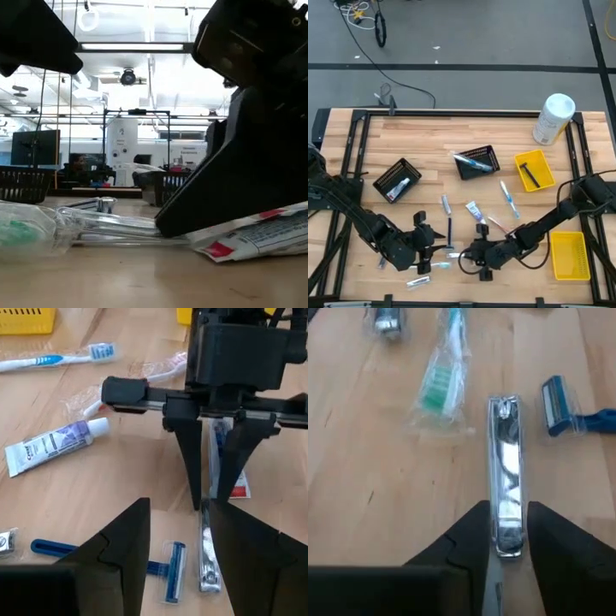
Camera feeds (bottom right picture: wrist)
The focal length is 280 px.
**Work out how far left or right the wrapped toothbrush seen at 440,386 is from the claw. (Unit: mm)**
Left: 35 millimeters

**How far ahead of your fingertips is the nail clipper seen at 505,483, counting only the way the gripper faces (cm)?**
Around 1.1 centimeters

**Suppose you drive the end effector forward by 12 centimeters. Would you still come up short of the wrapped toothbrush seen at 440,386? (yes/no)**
No

